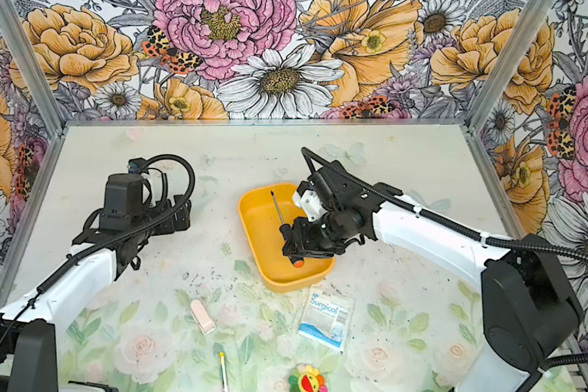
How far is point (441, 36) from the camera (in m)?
1.07
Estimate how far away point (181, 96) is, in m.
1.22
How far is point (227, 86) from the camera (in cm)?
118.7
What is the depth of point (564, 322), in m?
0.48
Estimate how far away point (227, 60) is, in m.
1.12
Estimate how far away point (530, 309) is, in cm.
46.8
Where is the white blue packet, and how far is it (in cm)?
(326, 318), 87.8 cm
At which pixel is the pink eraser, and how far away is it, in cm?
(202, 318), 85.7 cm
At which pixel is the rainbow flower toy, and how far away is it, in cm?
(306, 383), 79.3 cm
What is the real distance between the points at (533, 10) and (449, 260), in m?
0.75
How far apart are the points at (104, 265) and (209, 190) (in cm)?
50.6
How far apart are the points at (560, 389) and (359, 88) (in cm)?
78.0
